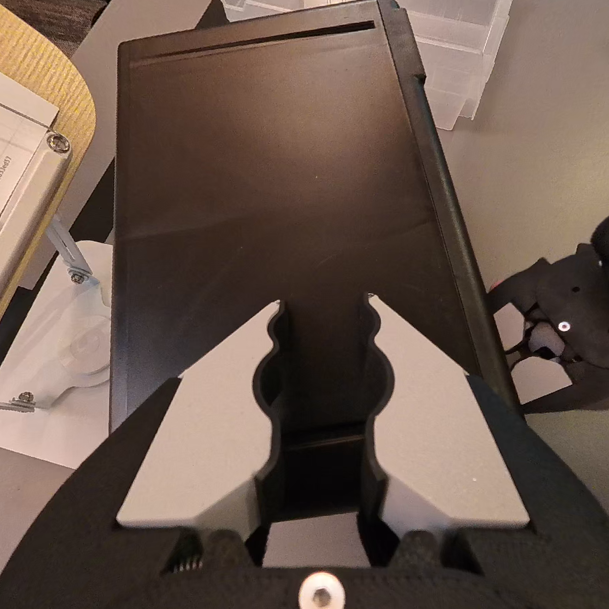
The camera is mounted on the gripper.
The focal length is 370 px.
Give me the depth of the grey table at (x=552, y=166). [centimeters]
42.9
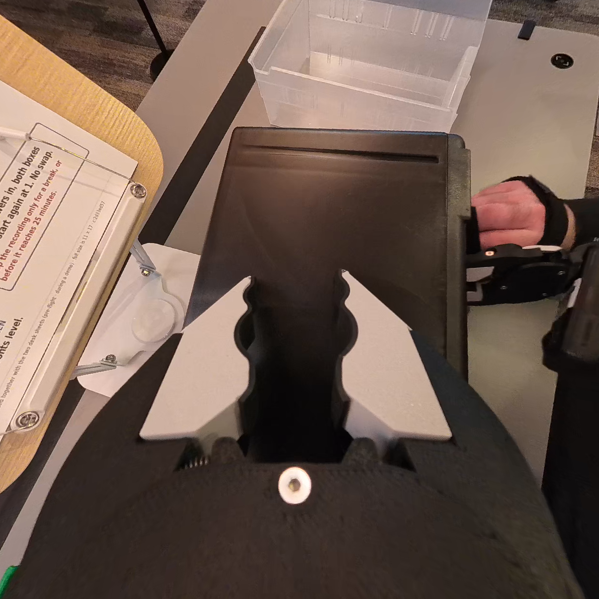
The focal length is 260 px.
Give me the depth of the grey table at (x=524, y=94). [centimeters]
45.0
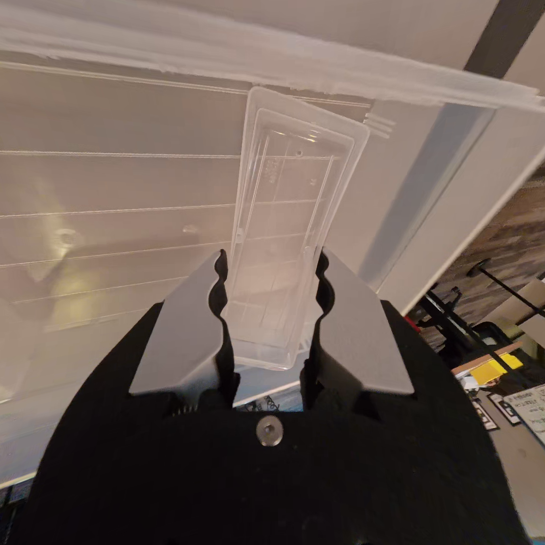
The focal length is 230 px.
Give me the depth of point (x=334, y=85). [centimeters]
13.7
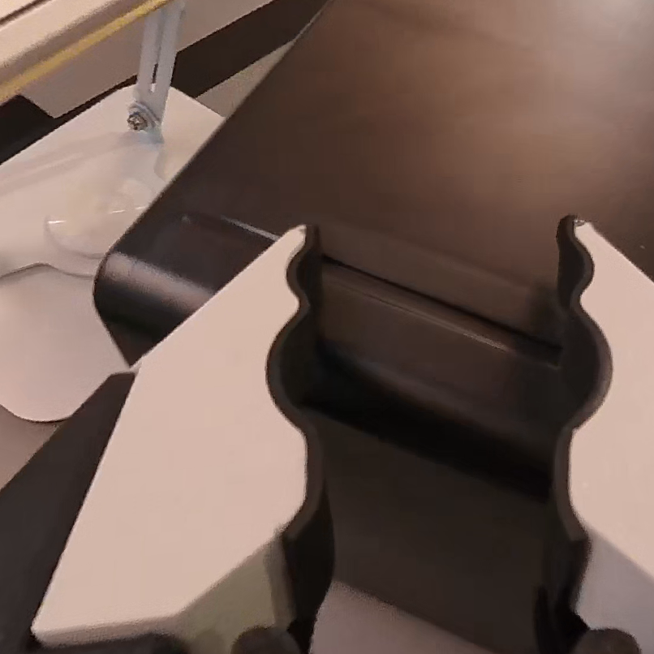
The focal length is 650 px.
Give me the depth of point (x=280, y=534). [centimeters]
7.2
